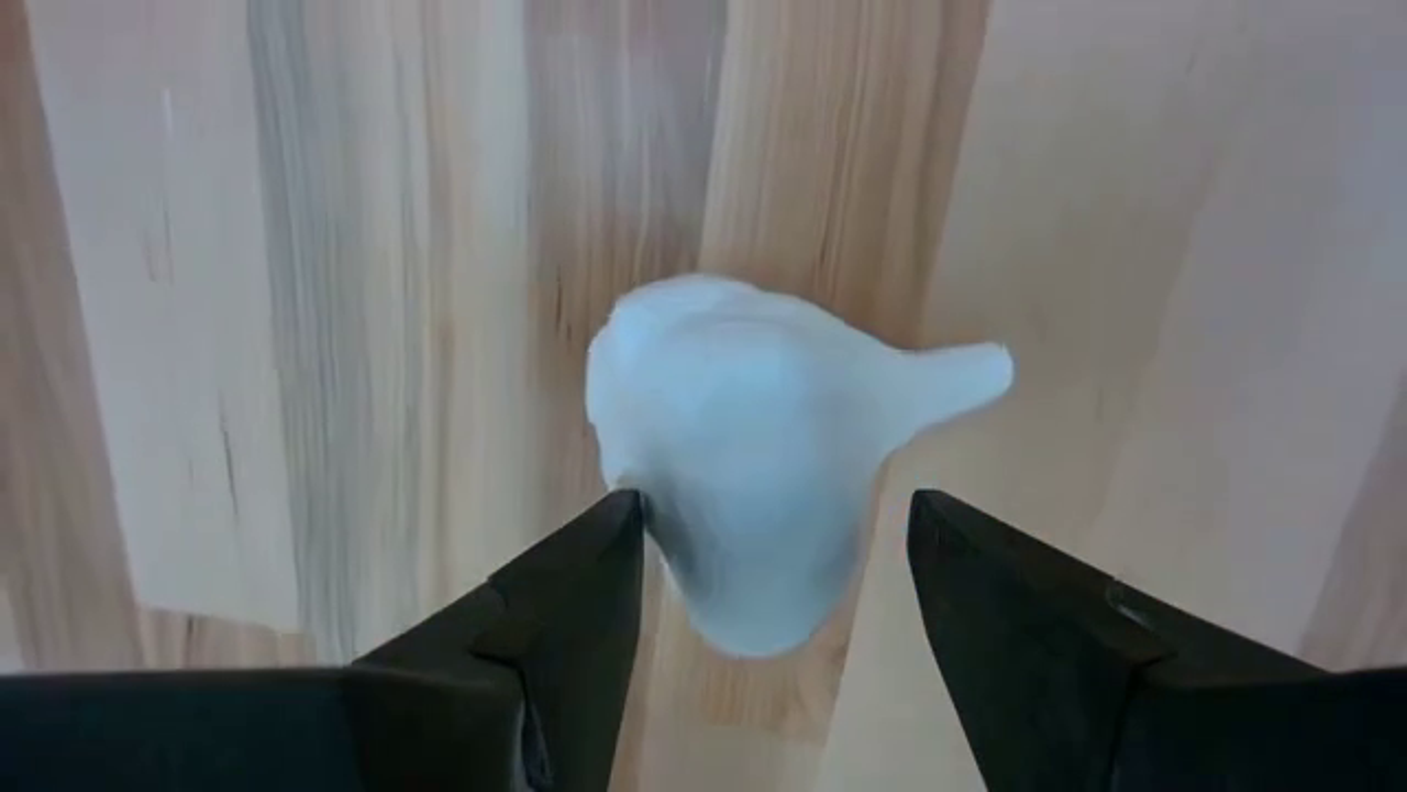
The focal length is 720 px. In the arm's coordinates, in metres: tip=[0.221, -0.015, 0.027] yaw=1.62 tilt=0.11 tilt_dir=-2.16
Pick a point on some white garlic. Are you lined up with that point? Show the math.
White garlic: at (757, 485)
Going straight down, the gripper lands at: (776, 525)
Gap right in the picture: about -0.003 m
Gap up in the picture: about 0.006 m
Picture right, in the arm's axes = (cos(yaw), sin(yaw)) = (cos(1.62), sin(1.62)) = (-0.049, 0.999)
Picture up, in the arm's axes = (-sin(yaw), cos(yaw)) = (-0.999, -0.049)
Move = gap right * picture right + gap up * picture up = -0.003 * (-0.049, 0.999) + 0.006 * (-0.999, -0.049) = (-0.006, -0.003) m
Goal = tip + move = (0.221, -0.015) + (-0.006, -0.003) = (0.215, -0.018) m
Distance to move = sqrt((-0.006)^2 + (-0.003)^2) = 0.007 m
Lined up (within 0.02 m)? 0.007 < 0.02, so yes
